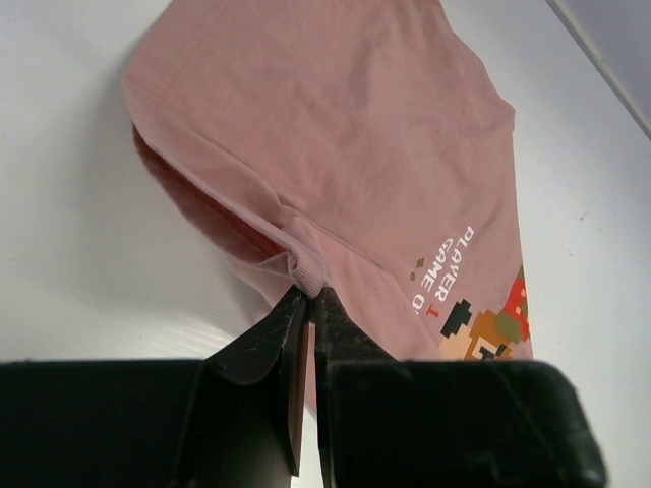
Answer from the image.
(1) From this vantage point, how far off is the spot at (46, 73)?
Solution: ~9 in
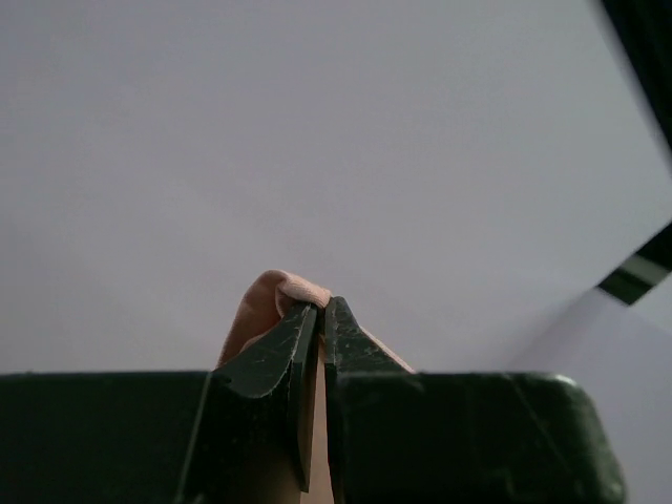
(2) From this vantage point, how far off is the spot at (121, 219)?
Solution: ~24 in
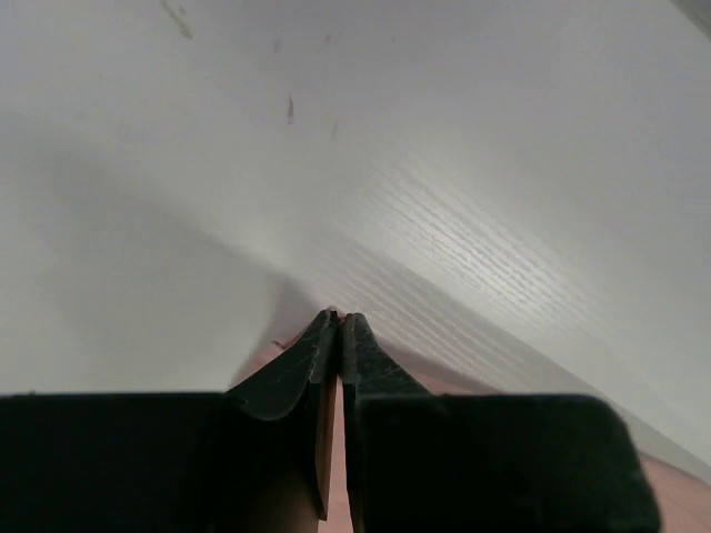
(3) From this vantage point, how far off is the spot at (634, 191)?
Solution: ~8 in
